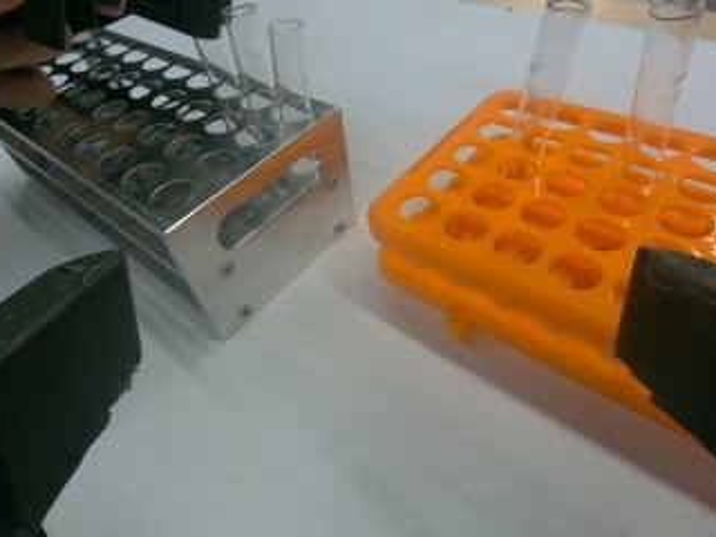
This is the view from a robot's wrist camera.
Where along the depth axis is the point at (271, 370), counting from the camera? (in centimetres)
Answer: 22.2 centimetres
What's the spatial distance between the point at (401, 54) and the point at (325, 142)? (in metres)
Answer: 0.225 metres
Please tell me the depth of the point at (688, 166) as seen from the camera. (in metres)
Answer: 0.209 metres
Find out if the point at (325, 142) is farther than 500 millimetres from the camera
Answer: no
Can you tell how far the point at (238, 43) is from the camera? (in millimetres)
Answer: 223 millimetres
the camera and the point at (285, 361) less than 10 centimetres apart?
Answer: no
